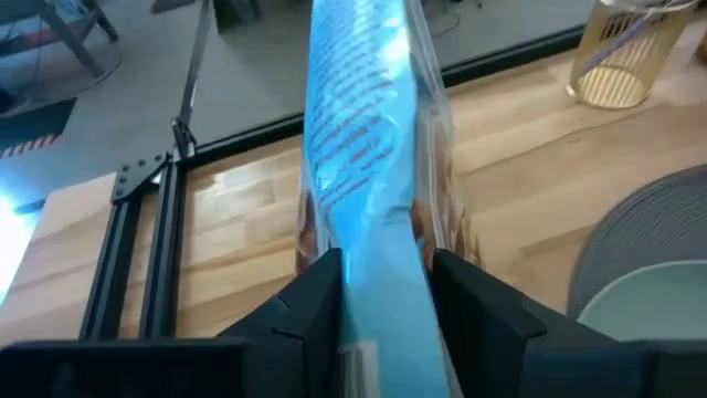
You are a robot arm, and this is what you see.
<question>Could you estimate how far the point at (207, 64) is from the camera?</question>
<answer>Approx. 258.4 cm.</answer>
<question>Of the point at (19, 59) and the point at (54, 165), which has the smaller depth?</question>
<answer>The point at (54, 165).</answer>
<question>The point at (154, 249) to the point at (207, 64), how far?</question>
<answer>Approx. 262.8 cm.</answer>
